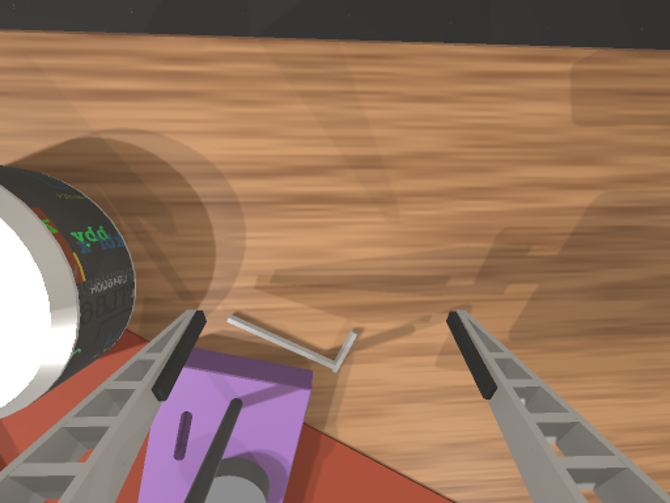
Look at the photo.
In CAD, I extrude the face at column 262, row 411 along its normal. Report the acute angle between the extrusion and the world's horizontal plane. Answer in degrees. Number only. 90
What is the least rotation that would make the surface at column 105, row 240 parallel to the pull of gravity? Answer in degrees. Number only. 0
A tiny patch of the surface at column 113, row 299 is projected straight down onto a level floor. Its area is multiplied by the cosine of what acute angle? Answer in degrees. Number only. 90
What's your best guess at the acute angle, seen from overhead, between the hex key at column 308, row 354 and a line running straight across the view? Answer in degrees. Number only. 28
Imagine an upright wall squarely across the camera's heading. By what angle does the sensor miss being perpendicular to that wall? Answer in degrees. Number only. 9
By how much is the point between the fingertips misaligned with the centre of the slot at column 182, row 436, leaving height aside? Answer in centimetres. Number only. 8.1
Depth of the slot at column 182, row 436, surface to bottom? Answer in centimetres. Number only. 0.7
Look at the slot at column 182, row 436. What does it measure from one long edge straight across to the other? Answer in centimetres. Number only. 0.5
